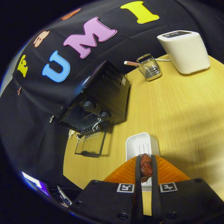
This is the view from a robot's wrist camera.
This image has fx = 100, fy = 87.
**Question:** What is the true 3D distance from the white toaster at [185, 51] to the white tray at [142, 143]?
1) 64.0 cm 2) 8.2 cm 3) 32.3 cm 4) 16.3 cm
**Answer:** 3

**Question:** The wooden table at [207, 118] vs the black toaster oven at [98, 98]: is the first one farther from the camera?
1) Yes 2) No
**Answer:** 2

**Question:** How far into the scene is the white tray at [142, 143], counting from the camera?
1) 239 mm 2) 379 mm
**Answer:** 1

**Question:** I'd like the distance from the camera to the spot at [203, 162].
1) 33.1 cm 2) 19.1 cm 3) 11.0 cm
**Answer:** 3

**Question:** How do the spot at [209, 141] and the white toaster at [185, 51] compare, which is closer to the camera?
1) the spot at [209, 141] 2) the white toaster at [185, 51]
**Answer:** 1

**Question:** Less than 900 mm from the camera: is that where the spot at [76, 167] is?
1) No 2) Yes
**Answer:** 2

